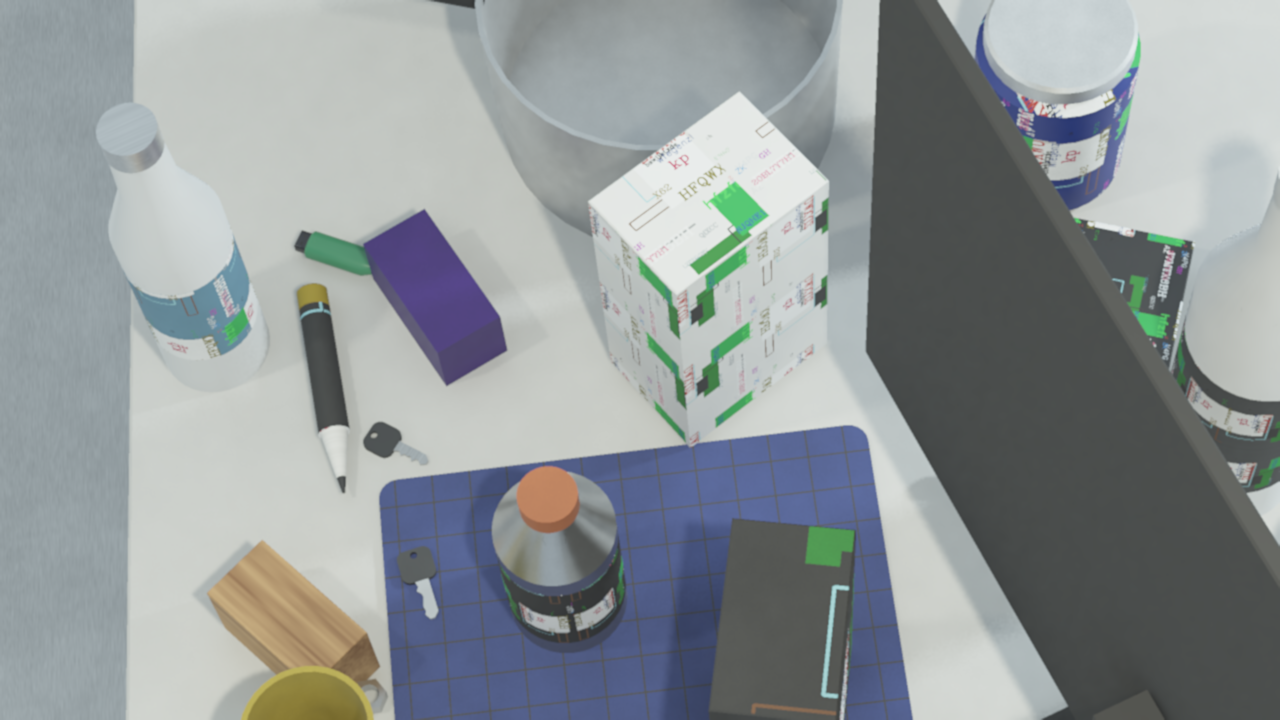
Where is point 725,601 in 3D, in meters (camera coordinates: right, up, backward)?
(0.040, -0.112, -1.298)

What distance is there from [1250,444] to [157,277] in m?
0.559

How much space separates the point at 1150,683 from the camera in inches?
44.91

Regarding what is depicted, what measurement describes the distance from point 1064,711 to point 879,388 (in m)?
0.211

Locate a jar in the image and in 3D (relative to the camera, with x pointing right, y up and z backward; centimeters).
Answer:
(1065, 84), at (22.2, 14.4, -145.5)

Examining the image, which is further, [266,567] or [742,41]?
[742,41]

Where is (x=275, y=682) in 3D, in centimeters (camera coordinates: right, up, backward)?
(-17.8, -15.8, -136.3)

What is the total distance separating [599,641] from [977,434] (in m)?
0.305

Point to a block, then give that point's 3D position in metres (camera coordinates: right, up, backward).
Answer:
(435,297), at (-0.111, 0.034, -1.518)

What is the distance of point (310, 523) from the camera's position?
1.507 m

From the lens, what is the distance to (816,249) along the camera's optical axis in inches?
56.26

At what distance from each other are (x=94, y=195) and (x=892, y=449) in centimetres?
117.1

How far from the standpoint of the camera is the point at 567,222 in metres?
1.580

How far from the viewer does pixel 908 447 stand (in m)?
1.508

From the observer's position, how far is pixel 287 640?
1.423 meters

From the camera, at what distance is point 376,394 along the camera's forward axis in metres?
1.540

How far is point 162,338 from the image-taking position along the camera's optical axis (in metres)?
1.499

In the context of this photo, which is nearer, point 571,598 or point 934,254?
point 934,254

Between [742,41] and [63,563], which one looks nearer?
[742,41]
